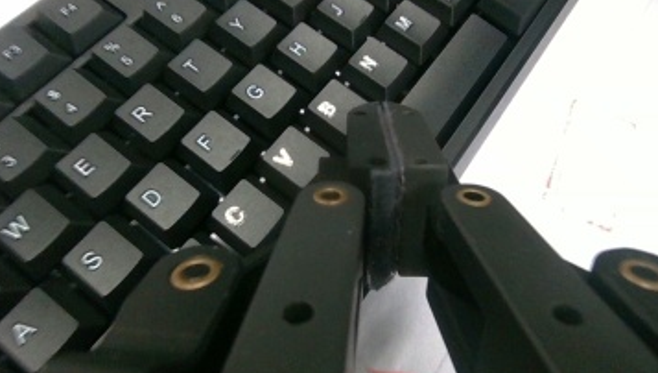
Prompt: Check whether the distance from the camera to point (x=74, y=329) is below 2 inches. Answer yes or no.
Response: no

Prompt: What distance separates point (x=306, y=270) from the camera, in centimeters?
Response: 6.1 centimeters

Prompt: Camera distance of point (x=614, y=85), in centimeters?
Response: 13.7 centimeters

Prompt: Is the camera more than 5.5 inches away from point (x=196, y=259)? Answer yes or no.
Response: no

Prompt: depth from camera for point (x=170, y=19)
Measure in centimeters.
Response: 11.7 centimeters

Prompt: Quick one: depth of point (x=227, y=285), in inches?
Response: 2.4 inches

